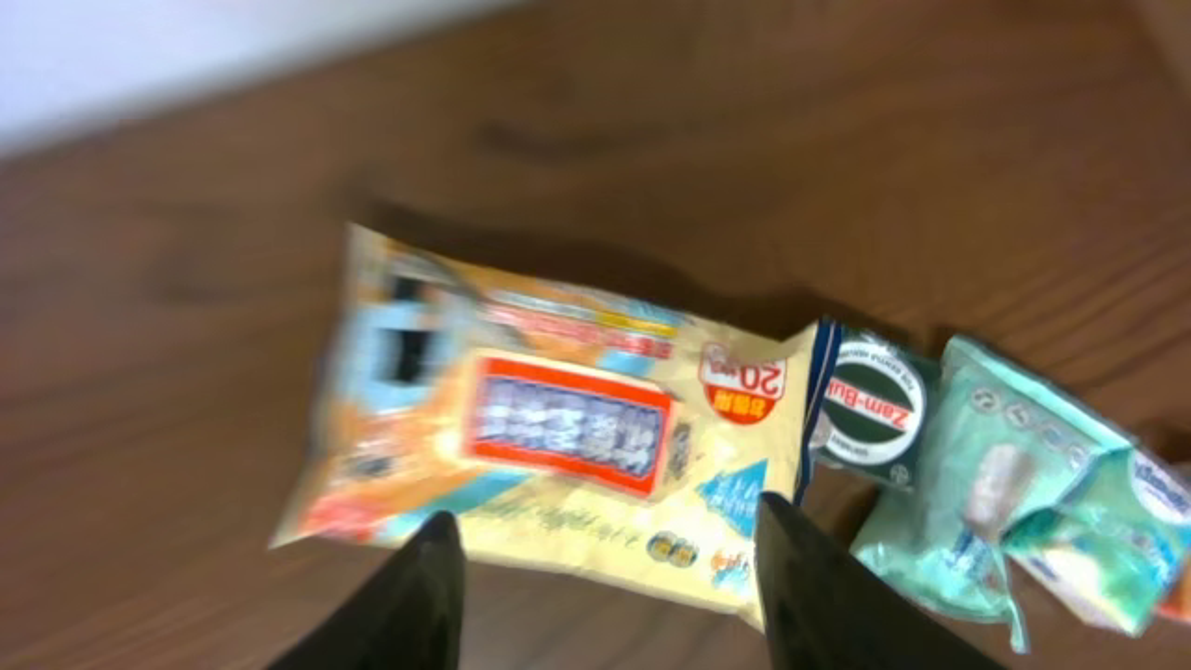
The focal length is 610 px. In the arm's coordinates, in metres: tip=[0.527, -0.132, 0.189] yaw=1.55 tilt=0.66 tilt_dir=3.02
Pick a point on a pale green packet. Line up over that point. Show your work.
Pale green packet: pixel (1098, 546)
Where the gripper would land: (559, 503)
Error right in the picture ≈ 0.240 m
Error up in the picture ≈ -0.018 m
Picture right, in the arm's axes = (cos(yaw), sin(yaw)) = (cos(1.55), sin(1.55)) = (0.021, 1.000)
Picture up, in the arm's axes = (-sin(yaw), cos(yaw)) = (-1.000, 0.021)
Move = error right * picture right + error up * picture up = 0.240 * (0.021, 1.000) + (-0.018) * (-1.000, 0.021) = (0.023, 0.240) m
New position = tip + move = (0.527, -0.132) + (0.023, 0.240) = (0.550, 0.108) m
Length of the move = sqrt(0.023^2 + 0.240^2) = 0.241 m
Lined up before moving (within 0.02 m)? 0.241 >= 0.02, so no
